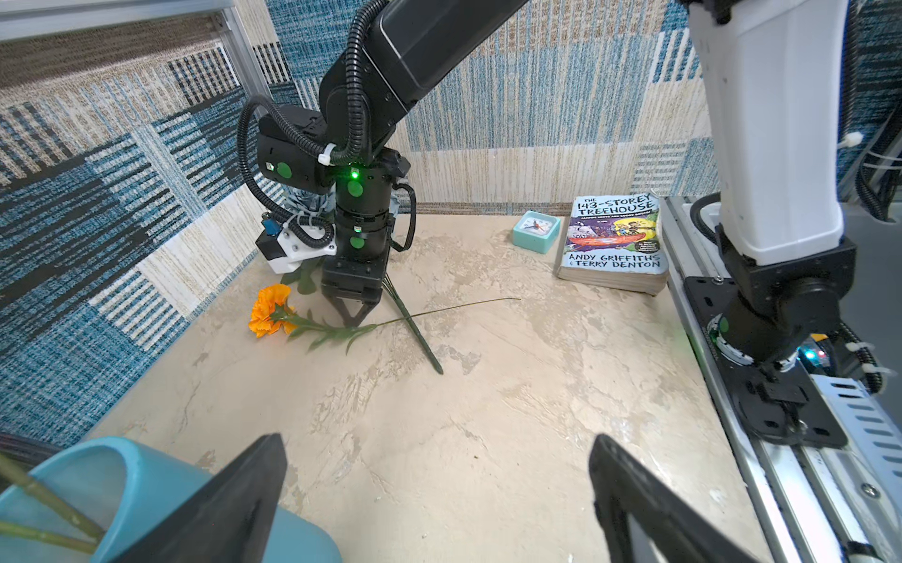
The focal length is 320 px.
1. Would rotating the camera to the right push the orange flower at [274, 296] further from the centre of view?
yes
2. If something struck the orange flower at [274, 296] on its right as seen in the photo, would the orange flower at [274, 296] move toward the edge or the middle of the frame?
the edge
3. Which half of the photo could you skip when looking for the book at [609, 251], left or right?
left
